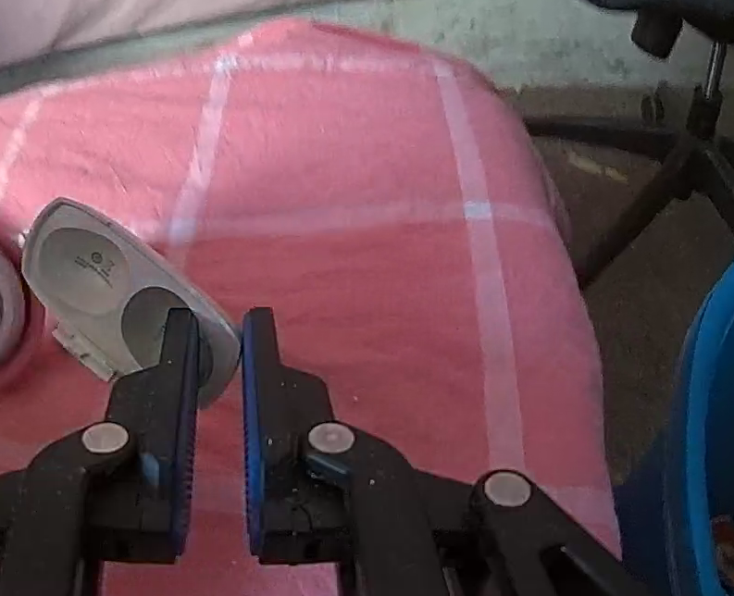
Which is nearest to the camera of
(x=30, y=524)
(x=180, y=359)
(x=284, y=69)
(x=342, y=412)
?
(x=30, y=524)

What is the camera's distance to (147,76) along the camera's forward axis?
0.255m

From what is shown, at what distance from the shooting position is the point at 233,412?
0.143m

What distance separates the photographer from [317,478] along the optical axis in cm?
8.1

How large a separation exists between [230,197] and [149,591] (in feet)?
0.460

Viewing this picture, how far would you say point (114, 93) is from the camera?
250 millimetres

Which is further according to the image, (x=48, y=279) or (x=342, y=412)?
(x=342, y=412)

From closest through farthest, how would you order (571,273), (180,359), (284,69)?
(180,359) < (571,273) < (284,69)

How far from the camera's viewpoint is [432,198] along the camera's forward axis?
193mm

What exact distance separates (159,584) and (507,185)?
0.166m

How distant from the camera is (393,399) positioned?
14.4 centimetres

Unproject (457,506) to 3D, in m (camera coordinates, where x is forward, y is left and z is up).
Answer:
(0.079, -0.015, -0.031)

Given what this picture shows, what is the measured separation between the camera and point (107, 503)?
69 millimetres

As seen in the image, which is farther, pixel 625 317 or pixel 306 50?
pixel 625 317

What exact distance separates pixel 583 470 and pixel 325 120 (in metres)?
0.165

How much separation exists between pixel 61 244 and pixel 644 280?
86.4 cm

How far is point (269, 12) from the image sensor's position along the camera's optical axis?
3.422ft

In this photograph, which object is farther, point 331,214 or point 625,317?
point 625,317

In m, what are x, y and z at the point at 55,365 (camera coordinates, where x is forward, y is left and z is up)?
(0.156, 0.094, -0.024)

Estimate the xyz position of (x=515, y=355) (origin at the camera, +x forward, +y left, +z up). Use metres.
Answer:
(0.152, -0.041, -0.017)

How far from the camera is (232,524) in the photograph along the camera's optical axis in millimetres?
123

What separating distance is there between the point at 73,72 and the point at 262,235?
1.234 metres

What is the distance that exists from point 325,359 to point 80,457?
0.088 meters
